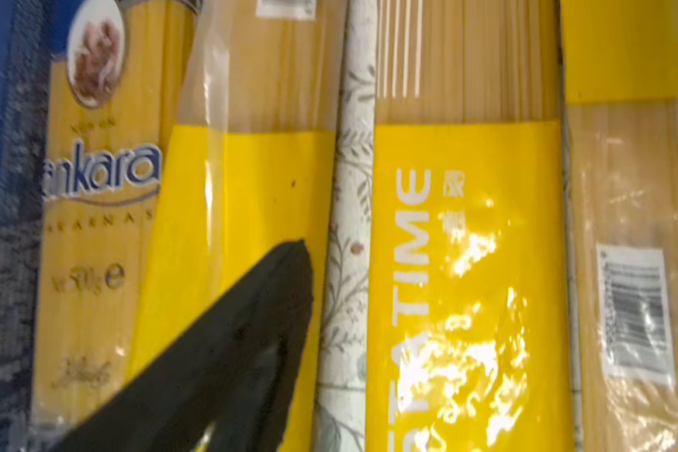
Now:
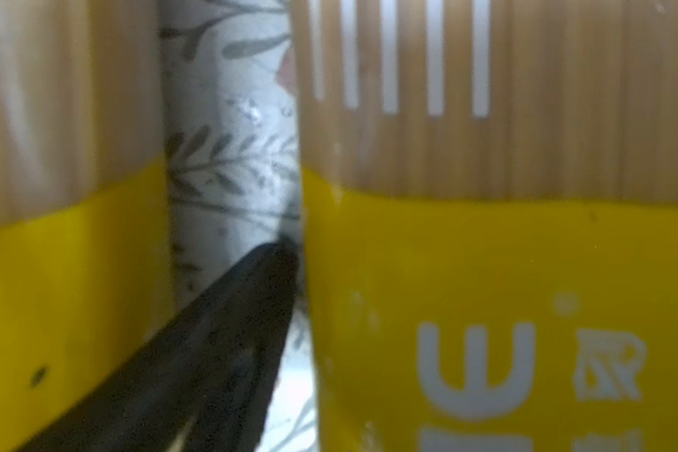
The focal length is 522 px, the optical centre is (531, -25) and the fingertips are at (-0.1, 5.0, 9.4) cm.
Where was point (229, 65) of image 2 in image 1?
[359, 104]
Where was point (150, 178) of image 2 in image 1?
[330, 136]
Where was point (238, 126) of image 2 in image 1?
[360, 128]
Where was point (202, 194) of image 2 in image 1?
[346, 157]
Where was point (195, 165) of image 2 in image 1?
[344, 145]
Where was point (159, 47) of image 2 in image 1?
[338, 98]
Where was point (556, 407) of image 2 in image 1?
[436, 200]
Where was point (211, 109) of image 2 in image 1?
[351, 121]
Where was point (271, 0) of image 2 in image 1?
[373, 78]
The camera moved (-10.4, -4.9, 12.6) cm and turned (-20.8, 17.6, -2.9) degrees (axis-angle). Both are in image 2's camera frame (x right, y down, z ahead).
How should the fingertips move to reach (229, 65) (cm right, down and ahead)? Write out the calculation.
Match in image 1: (359, 104)
Lens distortion: small, but non-square pixels can throw off triangulation
Estimated depth ≈ 9.0 cm
Right of the camera = (x - centre x) × depth / focal length = (229 - 531) × 9.0 / 522 = -5.2 cm
Down from the camera = (y - centre y) × depth / focal length = (65 - (-25)) × 9.0 / 522 = 1.6 cm
Offset = (right, down, depth) - fingertips = (-5.2, 1.6, 9.0) - (-0.1, 5.0, 9.4) = (-5.1, -3.4, -0.4) cm
Would closing now pinch that exact spot? no
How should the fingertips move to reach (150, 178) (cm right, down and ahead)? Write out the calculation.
Match in image 1: (330, 136)
Lens distortion: small
Corrected for the turn = (330, 136) rotated by (20.8, -17.6, 2.9) degrees = (123, -65)
Shift in y = -65 - 178 = -243 px
Pixels from centre = -65 - (-25) = -40 px
Depth = (focal length × move down - pixels from centre × move ahead) / shift = (522 × (-4.9) - (-40) × 12.6) / (-243) = (-2557.8 - (-504)) / (-243) = -2053.8 / (-243) = 8.5 cm
Right of the camera ≈ -6.2 cm
Down from the camera ≈ 3.1 cm
Offset = (right, down, depth) - fingertips = (-6.2, 3.1, 8.5) - (-0.1, 5.0, 9.4) = (-6.1, -1.9, -0.9) cm
Would closing now pinch that exact spot? no
